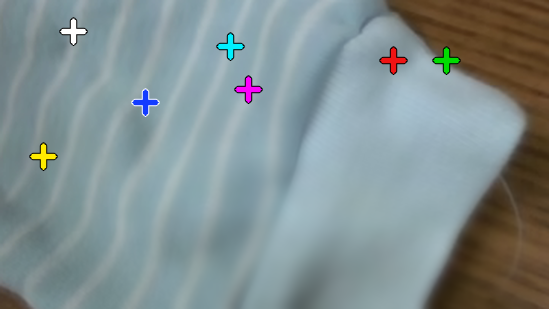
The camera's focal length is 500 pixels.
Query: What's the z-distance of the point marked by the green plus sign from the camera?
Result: 92 mm
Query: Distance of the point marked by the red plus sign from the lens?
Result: 89 mm
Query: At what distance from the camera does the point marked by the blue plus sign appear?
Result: 106 mm
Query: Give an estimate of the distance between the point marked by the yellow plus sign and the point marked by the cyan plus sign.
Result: 50 mm
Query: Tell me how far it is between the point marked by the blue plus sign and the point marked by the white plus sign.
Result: 23 mm
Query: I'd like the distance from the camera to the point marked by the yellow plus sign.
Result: 112 mm
